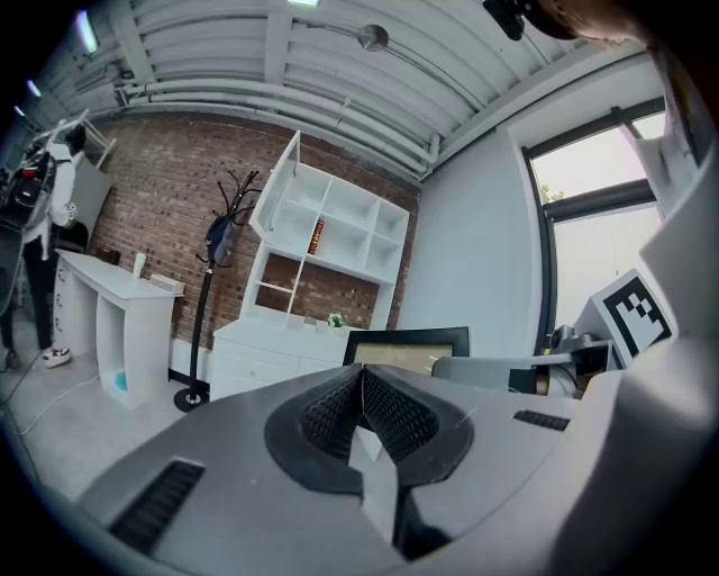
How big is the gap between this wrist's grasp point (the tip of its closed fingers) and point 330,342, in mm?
1027

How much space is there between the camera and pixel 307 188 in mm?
1312

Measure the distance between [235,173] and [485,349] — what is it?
7.936 ft

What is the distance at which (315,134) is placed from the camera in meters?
1.414

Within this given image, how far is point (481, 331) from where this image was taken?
0.978 meters

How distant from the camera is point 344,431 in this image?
0.082 m

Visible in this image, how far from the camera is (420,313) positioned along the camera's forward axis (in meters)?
1.507

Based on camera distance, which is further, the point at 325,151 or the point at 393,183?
the point at 393,183

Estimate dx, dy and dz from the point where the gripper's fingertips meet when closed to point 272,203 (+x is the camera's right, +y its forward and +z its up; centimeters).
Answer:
(-52.7, 77.9, 54.4)

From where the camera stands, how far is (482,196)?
3.840 feet

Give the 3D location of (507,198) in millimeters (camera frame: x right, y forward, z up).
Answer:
(1125, 969, 664)

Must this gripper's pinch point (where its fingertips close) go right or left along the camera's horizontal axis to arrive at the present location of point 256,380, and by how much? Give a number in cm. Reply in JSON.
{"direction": "left", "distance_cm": 47.5}

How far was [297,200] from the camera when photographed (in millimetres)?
1282

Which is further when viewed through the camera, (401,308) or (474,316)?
(401,308)

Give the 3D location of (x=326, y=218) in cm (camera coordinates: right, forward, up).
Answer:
(-25.1, 121.7, 50.2)

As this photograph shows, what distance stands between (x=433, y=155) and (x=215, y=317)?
8.180 ft

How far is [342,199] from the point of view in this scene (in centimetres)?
142.2

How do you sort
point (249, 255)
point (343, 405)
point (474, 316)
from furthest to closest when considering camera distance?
point (249, 255) → point (474, 316) → point (343, 405)

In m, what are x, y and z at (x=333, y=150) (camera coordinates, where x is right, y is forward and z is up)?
(-0.283, 1.519, 1.442)

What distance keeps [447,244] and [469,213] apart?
1.119 ft

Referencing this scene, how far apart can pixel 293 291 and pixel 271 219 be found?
49.1cm

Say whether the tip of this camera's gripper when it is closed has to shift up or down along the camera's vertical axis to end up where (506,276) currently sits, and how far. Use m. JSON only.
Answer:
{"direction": "up", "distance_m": 0.114}

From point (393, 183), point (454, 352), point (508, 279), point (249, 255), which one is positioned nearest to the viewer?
point (454, 352)

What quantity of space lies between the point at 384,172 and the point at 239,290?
6.284 feet

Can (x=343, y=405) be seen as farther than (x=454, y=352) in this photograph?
No

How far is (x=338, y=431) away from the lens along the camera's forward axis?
0.077 meters

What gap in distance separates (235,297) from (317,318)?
70.0 centimetres
